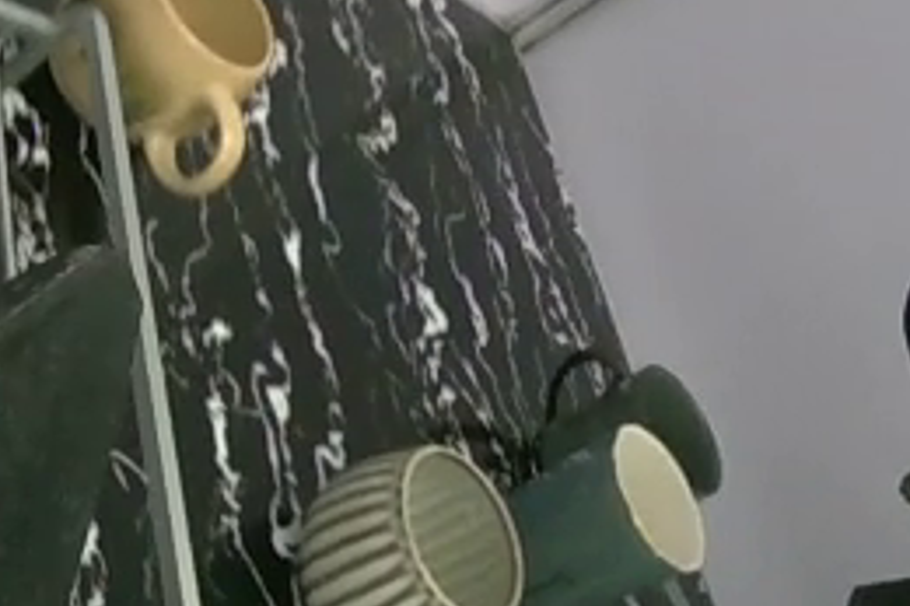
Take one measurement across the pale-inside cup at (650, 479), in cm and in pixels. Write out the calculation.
Actual size ~ 8.3 cm
Edges: (624, 427), (695, 568)
Size in the image = sqrt((695 - 624)**2 + (568 - 427)**2) = 158 px
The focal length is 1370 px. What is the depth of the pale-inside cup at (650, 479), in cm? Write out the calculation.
Depth = focal length * actual size / size in the image = 1370 * 8.3 / 158 = 72.0 cm
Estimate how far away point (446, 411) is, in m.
0.829
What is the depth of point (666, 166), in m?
1.183
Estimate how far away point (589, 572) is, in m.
0.722
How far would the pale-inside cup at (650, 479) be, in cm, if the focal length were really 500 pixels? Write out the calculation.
Depth = focal length * actual size / size in the image = 500 * 8.3 / 158 = 26.3 cm
